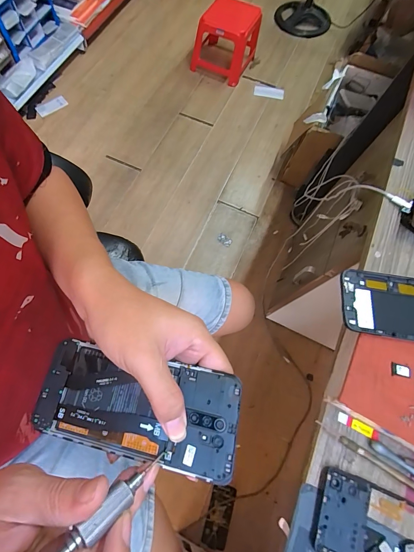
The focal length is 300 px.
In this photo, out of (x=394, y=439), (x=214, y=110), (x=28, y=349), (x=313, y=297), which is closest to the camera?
(x=28, y=349)

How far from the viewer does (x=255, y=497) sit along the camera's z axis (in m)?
1.005

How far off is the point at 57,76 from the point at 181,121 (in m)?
0.718

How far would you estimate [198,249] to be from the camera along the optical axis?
123.3 cm

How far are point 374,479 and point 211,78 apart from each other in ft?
5.517

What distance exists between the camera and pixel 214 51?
1.593m

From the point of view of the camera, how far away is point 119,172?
4.186ft

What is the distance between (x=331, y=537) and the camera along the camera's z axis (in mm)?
331

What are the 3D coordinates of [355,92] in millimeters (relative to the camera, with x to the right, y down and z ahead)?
(586, -753, 1254)

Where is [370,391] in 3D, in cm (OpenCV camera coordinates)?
(16.6, 11.8, 35.0)

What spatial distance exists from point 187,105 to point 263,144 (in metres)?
0.434

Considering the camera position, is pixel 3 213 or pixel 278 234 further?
pixel 278 234

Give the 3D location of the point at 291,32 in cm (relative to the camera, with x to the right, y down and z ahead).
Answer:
(45.7, -136.4, 164.8)

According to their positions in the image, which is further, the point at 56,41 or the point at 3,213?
the point at 56,41

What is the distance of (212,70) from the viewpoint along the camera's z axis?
1467 mm

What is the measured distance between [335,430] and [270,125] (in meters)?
1.431

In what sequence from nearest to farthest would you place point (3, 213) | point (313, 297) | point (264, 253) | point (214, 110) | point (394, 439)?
point (3, 213), point (394, 439), point (313, 297), point (264, 253), point (214, 110)

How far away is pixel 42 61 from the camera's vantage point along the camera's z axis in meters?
1.247

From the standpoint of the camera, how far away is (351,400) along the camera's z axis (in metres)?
0.345

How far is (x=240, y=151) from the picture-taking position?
1370 millimetres

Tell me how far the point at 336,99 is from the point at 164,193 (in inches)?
29.84

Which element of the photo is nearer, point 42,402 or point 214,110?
point 42,402

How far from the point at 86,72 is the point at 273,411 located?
1.822 meters
